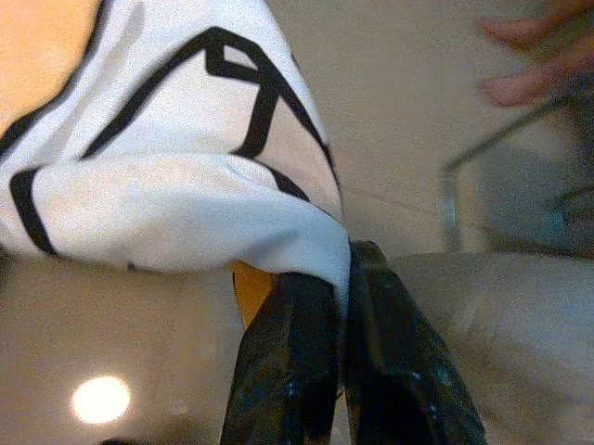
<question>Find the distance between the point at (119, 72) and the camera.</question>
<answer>~11.3 cm</answer>
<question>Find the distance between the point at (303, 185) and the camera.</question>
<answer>~9.7 cm</answer>
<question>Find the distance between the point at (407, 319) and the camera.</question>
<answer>~6.7 cm</answer>
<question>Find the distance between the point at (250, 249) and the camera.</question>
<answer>~7.4 cm</answer>
